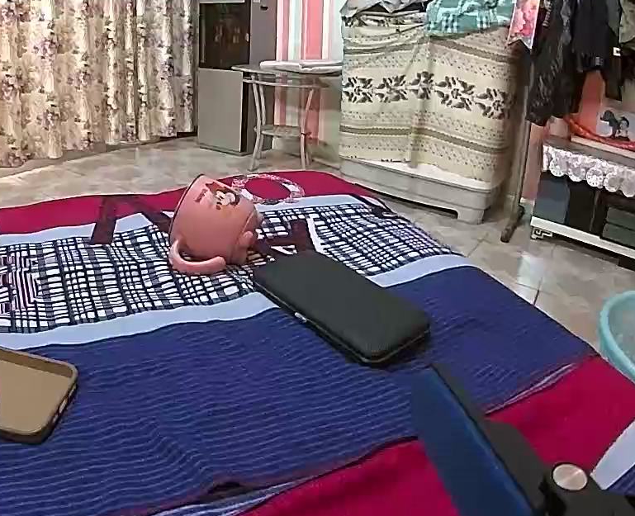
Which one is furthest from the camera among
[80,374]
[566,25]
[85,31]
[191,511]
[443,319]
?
[85,31]

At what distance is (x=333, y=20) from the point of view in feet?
8.827

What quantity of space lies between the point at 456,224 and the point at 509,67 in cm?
70.4

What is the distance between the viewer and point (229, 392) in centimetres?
32.7

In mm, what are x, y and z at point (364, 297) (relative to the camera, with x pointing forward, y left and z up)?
(433, -40, -33)

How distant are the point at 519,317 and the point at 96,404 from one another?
369 millimetres

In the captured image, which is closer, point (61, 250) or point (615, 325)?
point (61, 250)

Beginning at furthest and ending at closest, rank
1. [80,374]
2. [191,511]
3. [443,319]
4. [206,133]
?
1. [206,133]
2. [443,319]
3. [80,374]
4. [191,511]

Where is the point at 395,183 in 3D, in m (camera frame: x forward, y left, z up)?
(2.301, -0.364, 0.331)

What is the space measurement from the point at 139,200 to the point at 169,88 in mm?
2624

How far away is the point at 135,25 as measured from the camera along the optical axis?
2563mm

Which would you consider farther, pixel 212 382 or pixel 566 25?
pixel 566 25

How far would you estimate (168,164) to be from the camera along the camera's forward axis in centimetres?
260.9

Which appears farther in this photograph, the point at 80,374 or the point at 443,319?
the point at 443,319

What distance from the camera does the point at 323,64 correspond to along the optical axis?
2543 mm

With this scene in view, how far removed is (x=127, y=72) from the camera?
8.688ft

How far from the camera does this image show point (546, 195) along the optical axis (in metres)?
2.060

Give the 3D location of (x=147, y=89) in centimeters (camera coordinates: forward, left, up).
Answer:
(279.7, 98.6, 100.8)

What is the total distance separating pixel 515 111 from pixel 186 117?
2.001 m

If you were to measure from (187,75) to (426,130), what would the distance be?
1642 millimetres

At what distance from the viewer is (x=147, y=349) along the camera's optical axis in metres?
0.360

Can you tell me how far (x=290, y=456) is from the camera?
0.283 m

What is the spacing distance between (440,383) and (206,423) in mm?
227
